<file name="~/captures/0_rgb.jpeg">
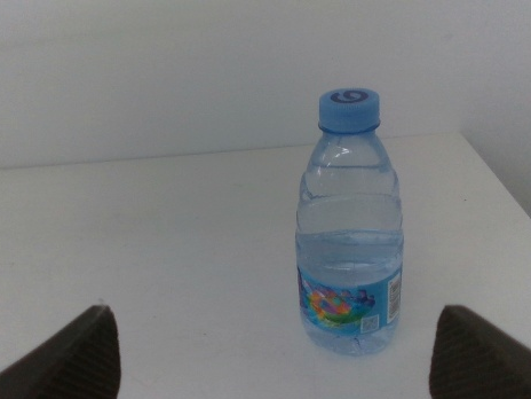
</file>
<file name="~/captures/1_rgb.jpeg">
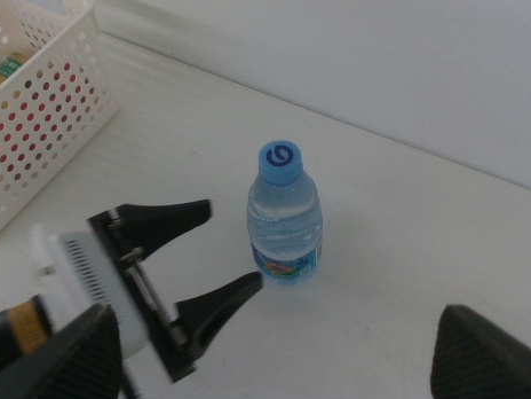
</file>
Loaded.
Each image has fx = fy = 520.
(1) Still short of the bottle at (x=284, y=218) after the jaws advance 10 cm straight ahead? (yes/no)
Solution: yes
